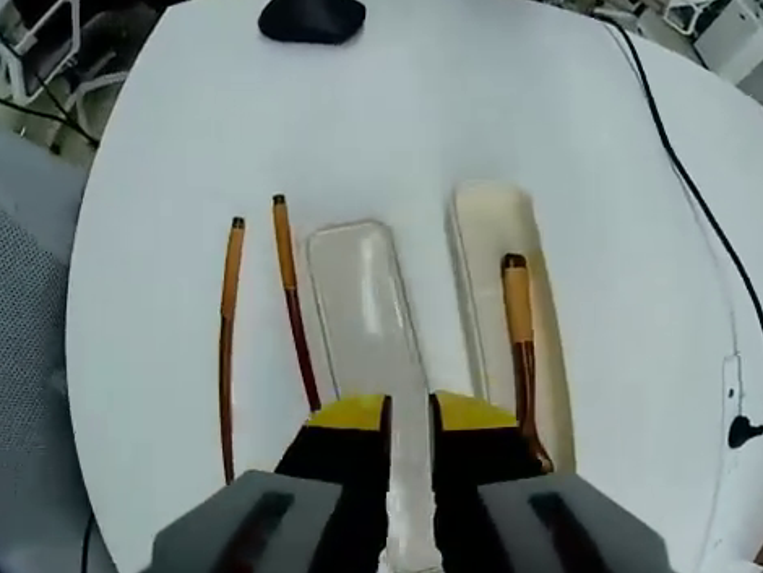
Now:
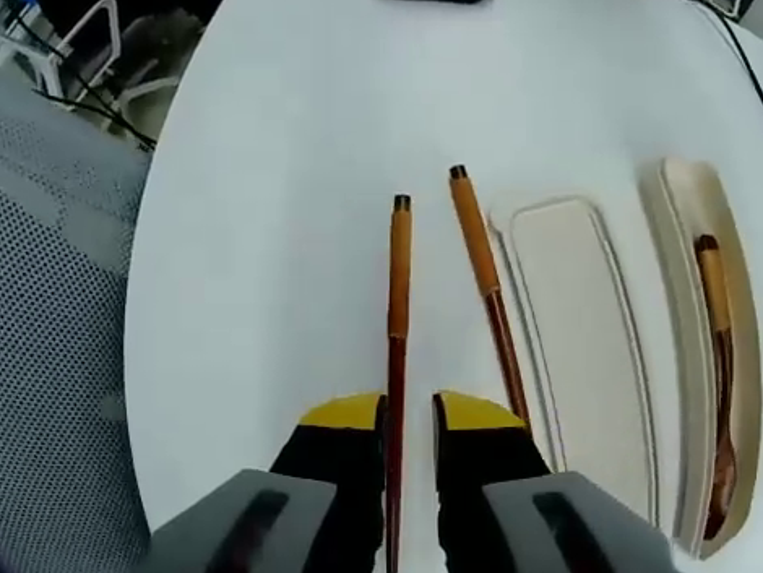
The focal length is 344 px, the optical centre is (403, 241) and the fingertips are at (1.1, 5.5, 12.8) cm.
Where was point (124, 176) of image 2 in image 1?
[66, 184]
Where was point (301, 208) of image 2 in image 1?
[179, 222]
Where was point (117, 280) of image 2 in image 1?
[60, 266]
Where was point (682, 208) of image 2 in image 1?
[474, 229]
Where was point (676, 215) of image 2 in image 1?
[459, 236]
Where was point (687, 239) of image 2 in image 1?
[471, 258]
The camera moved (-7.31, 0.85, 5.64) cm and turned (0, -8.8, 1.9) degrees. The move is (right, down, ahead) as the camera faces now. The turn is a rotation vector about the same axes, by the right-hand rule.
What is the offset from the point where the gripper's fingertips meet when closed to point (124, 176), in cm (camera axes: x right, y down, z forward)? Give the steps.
Match in image 1: (66, 184)
Lens distortion: too large to triangulate
Estimated depth ~ 16.7 cm
Right of the camera ~ -18.3 cm
Down from the camera ~ -4.3 cm
From the fingertips = (right, down, depth) - fingertips = (-18.3, -4.3, 16.7) - (1.1, 5.5, 12.8) = (-19.4, -9.8, 3.9) cm
Between the fingers? no
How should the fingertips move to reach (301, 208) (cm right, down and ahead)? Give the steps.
Match in image 1: (179, 222)
Lens distortion: too large to triangulate
Estimated depth ~ 16.1 cm
Right of the camera = (x - centre x) * depth / focal length = (301 - 403) * 16.1 / 344 = -4.8 cm
Down from the camera = (y - centre y) * depth / focal length = (208 - 241) * 16.1 / 344 = -1.5 cm
From the fingertips = (right, down, depth) - fingertips = (-4.8, -1.5, 16.1) - (1.1, 5.5, 12.8) = (-5.9, -7.0, 3.3) cm
Between the fingers? no
